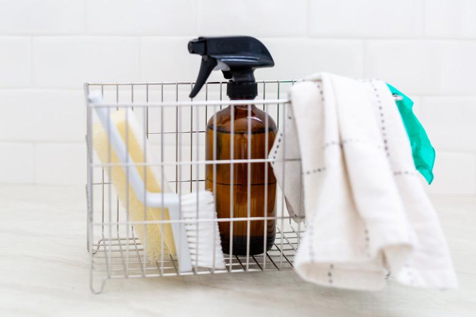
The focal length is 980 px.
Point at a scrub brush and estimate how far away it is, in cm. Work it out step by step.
Location: (156, 197)
Edges: (88, 98), (210, 267)
Apparent size = sqrt((210 - 88)^2 + (267 - 98)^2) = 208 px
Real size: about 20.5 cm
Depth = focal length * real size / apparent size = 980 * 20.5 / 208 = 96.6 cm
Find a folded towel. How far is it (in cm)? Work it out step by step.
Location: (356, 188)
Edges: (310, 77), (404, 283)
Apparent size = sqrt((404 - 310)^2 + (283 - 77)^2) = 226 px
Real size: about 20.1 cm
Depth = focal length * real size / apparent size = 980 * 20.1 / 226 = 87.2 cm
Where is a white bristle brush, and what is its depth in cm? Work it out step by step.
Location: (187, 233)
Edges: (88, 98), (222, 267)
Apparent size = sqrt((222 - 88)^2 + (267 - 98)^2) = 216 px
Real size: about 21.2 cm
Depth = focal length * real size / apparent size = 980 * 21.2 / 216 = 96.2 cm
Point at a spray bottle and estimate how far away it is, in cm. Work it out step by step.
Location: (240, 144)
Edges: (229, 38), (249, 253)
Apparent size = sqrt((249 - 229)^2 + (253 - 38)^2) = 216 px
Real size: about 22.1 cm
Depth = focal length * real size / apparent size = 980 * 22.1 / 216 = 100.3 cm
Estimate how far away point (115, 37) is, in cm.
136.0
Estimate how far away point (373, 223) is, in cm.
82.6
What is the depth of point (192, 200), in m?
0.966
